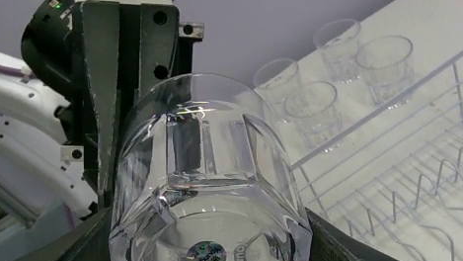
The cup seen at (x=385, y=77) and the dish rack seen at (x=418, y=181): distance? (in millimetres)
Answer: Roughly 178 mm
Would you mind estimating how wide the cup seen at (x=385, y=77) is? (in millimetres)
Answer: Roughly 77 mm
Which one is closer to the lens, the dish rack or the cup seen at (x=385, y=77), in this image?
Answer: The dish rack
